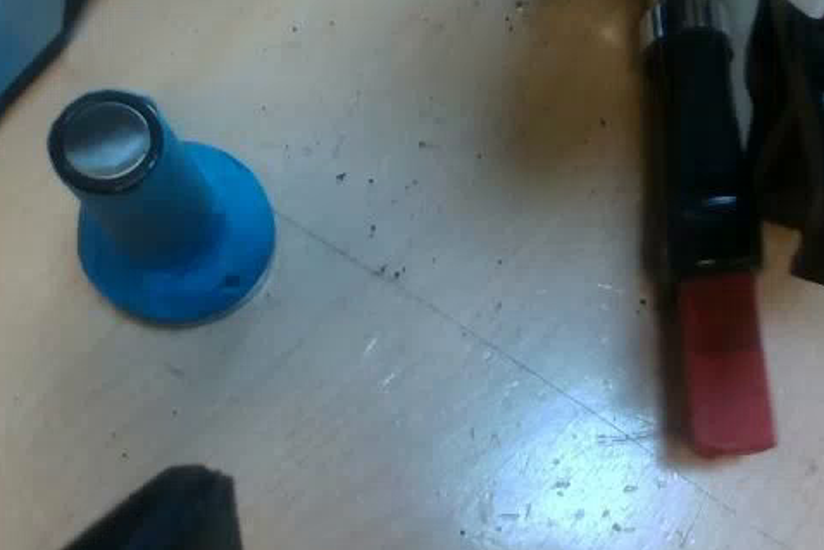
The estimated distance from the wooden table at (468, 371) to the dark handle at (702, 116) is 3.7 inches.
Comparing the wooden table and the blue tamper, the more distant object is the wooden table.
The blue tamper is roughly 1.8 inches across.
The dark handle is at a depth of 11.2 inches.
